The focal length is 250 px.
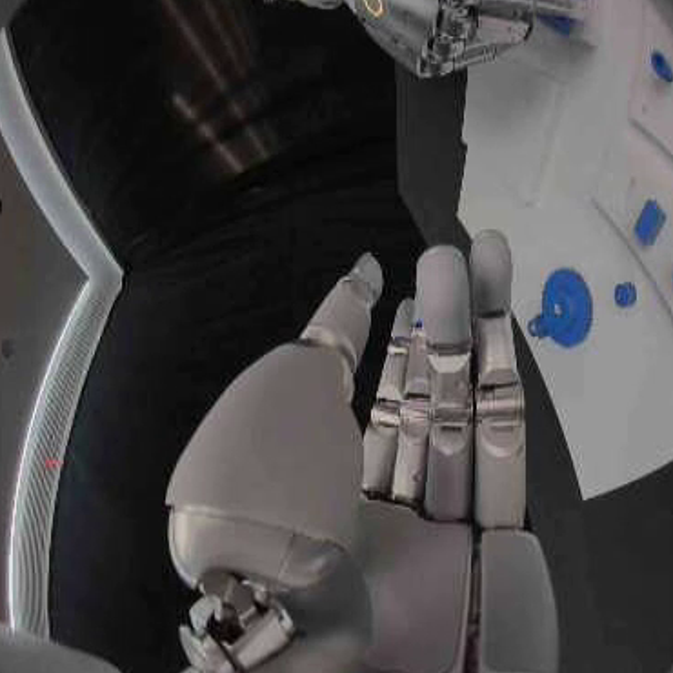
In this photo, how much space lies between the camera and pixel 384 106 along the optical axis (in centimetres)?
92.8

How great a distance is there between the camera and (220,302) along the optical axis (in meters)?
1.042

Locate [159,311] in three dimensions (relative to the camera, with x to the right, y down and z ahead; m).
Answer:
(-0.962, -0.120, 1.154)

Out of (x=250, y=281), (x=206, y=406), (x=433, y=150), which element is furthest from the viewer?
(x=250, y=281)

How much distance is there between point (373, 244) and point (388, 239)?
0.064 m

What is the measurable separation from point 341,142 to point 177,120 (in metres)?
0.792

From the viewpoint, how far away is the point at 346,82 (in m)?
0.847

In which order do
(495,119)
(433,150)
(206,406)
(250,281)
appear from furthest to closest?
(250,281), (206,406), (433,150), (495,119)

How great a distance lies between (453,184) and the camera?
0.370 m

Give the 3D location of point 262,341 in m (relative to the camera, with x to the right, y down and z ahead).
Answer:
(-0.270, 0.012, 0.891)

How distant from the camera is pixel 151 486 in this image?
0.725 meters

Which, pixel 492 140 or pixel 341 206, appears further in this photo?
pixel 341 206

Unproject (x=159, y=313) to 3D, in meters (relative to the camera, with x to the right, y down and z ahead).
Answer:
(-0.955, -0.112, 1.145)

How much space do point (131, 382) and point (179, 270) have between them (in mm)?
578

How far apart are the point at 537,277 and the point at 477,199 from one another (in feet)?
0.465

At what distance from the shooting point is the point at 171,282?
1.239m

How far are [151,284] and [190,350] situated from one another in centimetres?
70.2

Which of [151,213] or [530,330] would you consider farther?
[151,213]

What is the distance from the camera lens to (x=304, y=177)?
3.957 feet

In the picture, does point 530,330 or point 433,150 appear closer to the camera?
point 530,330

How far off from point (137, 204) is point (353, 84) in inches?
51.99

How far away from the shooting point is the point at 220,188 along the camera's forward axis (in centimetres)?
119.9

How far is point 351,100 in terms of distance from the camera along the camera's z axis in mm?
914
